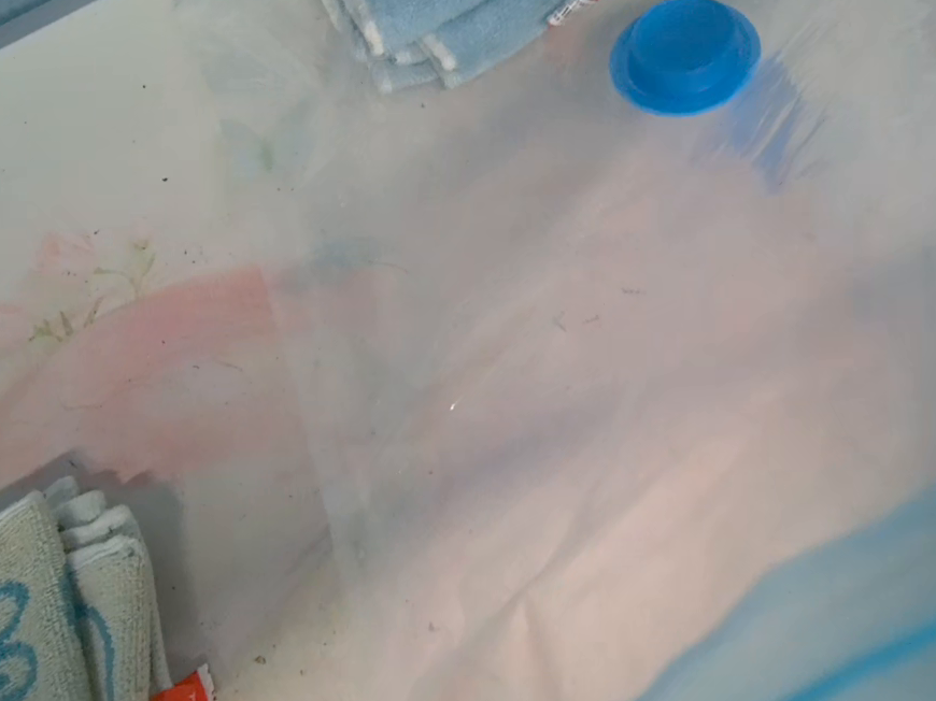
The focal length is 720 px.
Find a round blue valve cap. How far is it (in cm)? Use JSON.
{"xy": [689, 52], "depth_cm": 29.0}
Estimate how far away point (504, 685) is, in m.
0.237
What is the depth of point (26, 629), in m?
0.236
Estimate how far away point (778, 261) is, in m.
0.271
